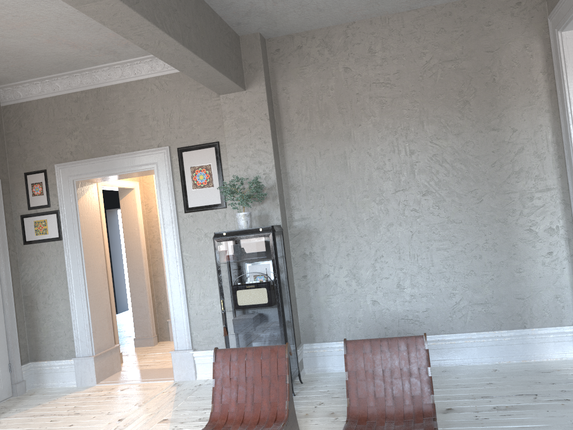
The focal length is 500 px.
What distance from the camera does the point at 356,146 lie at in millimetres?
4721

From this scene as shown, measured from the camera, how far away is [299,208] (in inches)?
191

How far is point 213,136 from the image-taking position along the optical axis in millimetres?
5013

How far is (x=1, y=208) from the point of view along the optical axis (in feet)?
17.3

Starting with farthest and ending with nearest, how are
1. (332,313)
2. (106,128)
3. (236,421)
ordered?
1. (106,128)
2. (332,313)
3. (236,421)

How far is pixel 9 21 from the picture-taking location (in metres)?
3.90

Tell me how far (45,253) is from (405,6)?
4.52 metres

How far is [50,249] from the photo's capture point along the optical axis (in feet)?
17.8

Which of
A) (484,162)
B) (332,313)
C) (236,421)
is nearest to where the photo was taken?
(236,421)

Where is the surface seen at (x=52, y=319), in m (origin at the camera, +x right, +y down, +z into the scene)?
(-2.79, 1.14, 5.42)

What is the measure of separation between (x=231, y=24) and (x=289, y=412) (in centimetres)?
330

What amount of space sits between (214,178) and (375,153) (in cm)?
163

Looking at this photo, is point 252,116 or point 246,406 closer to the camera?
point 246,406

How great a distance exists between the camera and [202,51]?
377 centimetres

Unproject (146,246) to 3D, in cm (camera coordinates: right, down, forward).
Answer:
(-231, 45, 708)

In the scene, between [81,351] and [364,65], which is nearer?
[364,65]

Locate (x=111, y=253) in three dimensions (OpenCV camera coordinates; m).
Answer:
(-4.17, 0.82, 10.50)

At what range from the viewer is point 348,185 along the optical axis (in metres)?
4.74

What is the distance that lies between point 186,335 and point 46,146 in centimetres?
257

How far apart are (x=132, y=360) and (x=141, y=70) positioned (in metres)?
3.49

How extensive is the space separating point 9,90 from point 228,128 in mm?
2636

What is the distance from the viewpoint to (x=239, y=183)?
475 centimetres

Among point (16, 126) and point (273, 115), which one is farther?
point (16, 126)
